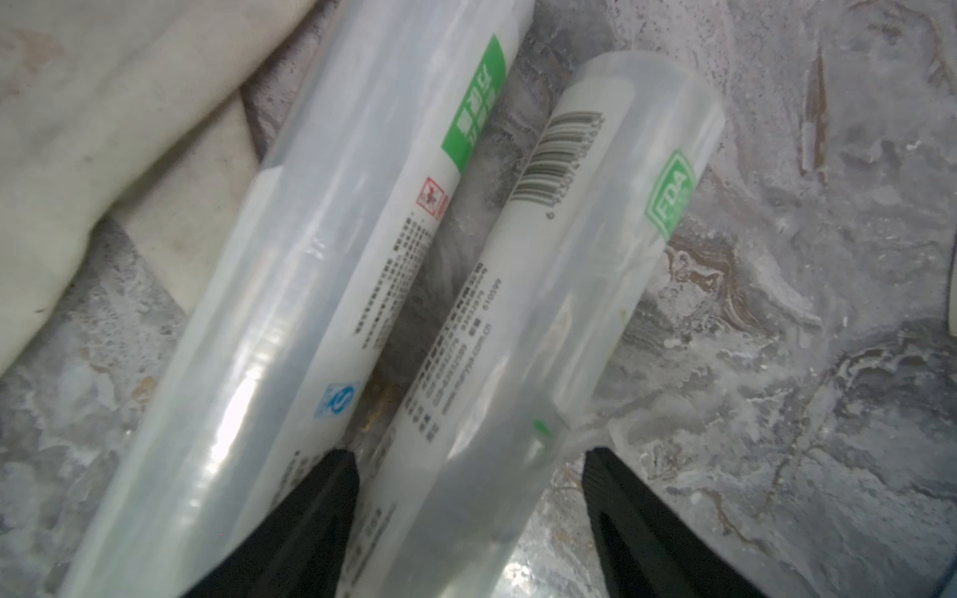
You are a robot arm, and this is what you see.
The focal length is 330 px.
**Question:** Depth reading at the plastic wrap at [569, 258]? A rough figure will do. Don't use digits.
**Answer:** Eight centimetres

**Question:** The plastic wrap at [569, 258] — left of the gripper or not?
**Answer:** Nope

